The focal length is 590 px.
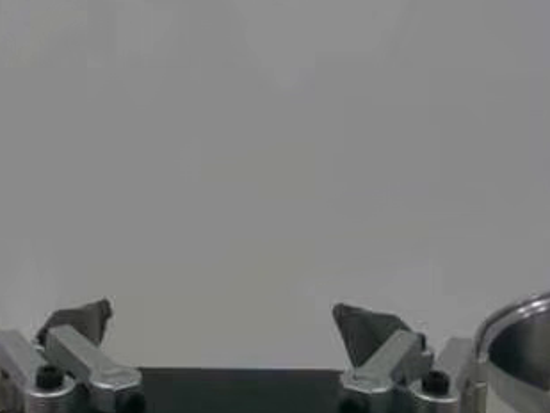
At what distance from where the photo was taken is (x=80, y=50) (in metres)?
0.699

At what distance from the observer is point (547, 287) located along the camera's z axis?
678mm

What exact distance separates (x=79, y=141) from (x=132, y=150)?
7.1 centimetres

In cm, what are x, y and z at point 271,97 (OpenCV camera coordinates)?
(-0.6, -12.9, 68.7)

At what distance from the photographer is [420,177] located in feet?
2.232

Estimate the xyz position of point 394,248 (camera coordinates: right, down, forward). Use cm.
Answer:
(13.2, 4.6, 68.8)

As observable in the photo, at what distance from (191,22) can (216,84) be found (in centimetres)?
8.2

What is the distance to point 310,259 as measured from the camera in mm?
696

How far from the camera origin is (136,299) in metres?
0.712

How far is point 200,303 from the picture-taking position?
707 mm

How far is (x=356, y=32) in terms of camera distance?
0.675m

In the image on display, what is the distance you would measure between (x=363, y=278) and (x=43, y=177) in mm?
410

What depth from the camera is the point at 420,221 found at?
68.4cm

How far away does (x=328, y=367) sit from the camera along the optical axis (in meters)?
0.701

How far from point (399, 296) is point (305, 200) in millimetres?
151

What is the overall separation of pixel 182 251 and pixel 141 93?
0.654 ft

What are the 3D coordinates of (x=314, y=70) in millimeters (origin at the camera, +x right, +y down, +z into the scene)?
(43, -158, 682)

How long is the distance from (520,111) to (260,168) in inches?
11.44
